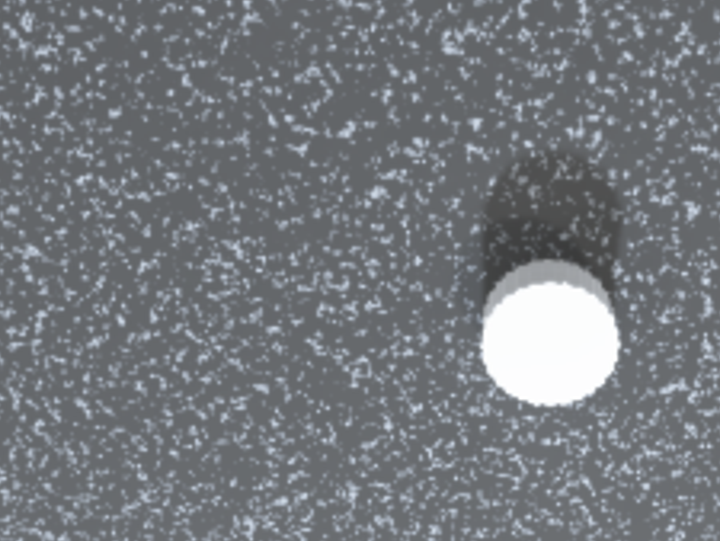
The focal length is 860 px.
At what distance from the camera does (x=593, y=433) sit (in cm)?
25.1

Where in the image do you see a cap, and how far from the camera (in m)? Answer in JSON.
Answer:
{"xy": [548, 334], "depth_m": 0.223}

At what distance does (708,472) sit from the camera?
0.817 feet

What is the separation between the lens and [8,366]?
0.903ft

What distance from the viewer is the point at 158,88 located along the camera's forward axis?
0.23 m

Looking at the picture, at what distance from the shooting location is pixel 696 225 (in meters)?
0.22
